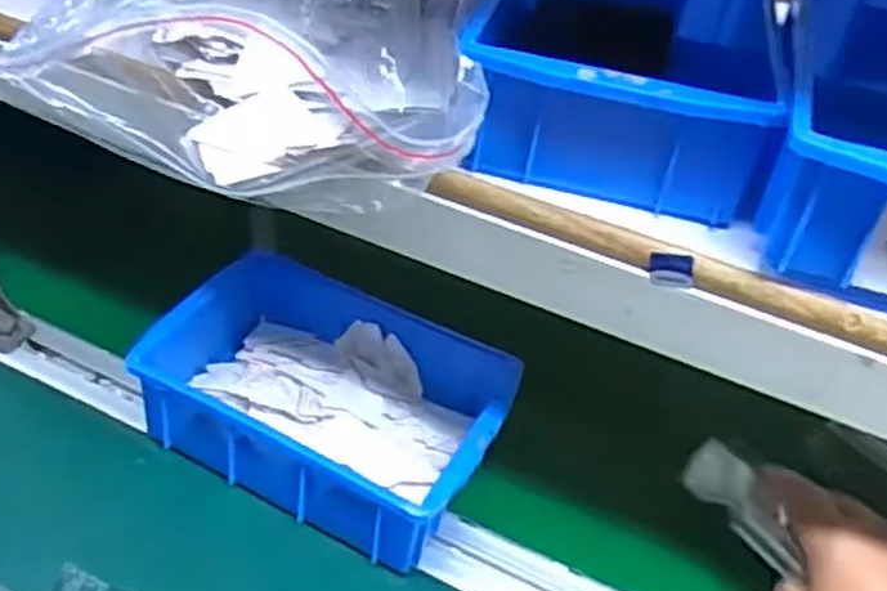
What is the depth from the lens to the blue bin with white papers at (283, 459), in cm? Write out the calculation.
Edge pixels: (170, 310), (472, 475)
Real span across the view: about 21.0 cm
Span in pixels = sqrt((472 - 170)^2 + (475 - 310)^2) = 344 px
Focal length: about 930 px
Distance from the camera = focal length * real span / span in pixels = 930 * 21.0 / 344 = 56.8 cm
